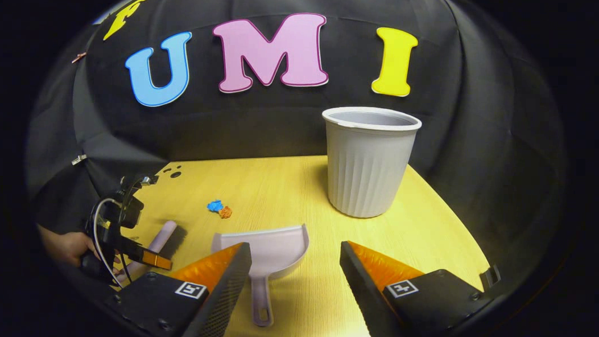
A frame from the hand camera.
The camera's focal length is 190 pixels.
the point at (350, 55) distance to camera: 48 cm.
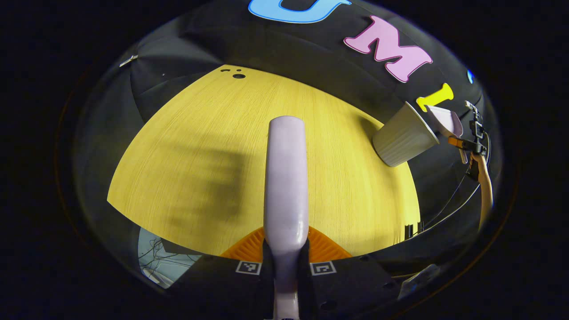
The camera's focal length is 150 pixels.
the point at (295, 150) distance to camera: 13 cm.
